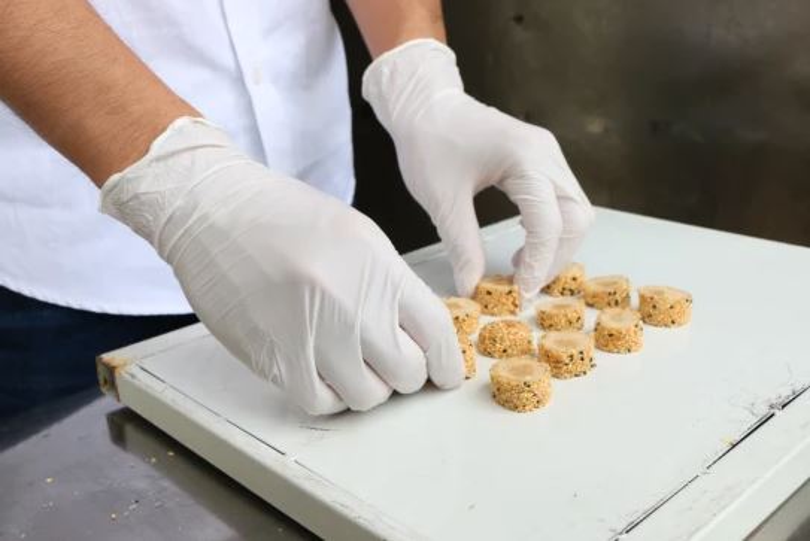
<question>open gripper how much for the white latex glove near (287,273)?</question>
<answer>roughly 111 millimetres</answer>
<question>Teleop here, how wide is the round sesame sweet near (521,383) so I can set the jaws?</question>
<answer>roughly 31 millimetres</answer>
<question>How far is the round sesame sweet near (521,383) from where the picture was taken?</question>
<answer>roughly 646 millimetres</answer>
